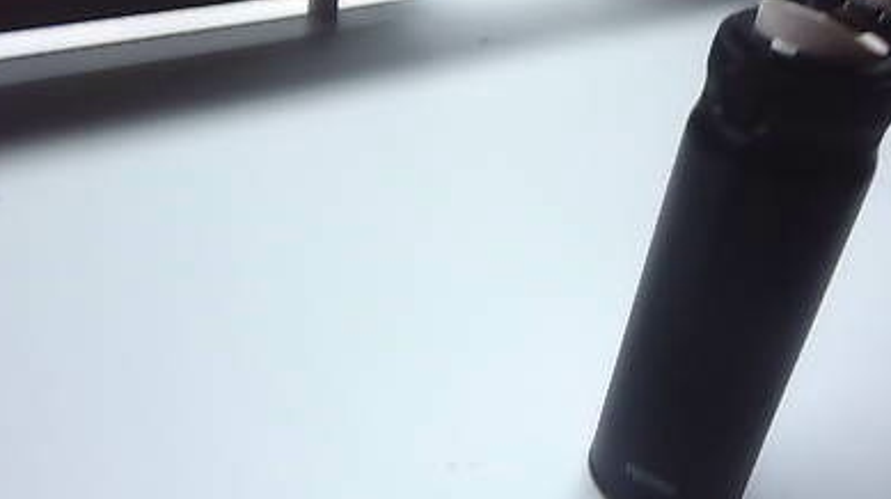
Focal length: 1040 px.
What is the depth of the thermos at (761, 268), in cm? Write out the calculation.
True span: about 6.1 cm
Endpoints: (657, 227), (822, 293)
Span in the image = sqrt((822 - 657)^2 + (293 - 227)^2) = 178 px
Depth = focal length * true span / span in the image = 1040 * 6.1 / 178 = 35.6 cm
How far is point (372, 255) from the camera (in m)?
0.543
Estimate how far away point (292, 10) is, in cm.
79.5
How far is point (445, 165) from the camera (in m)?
0.630
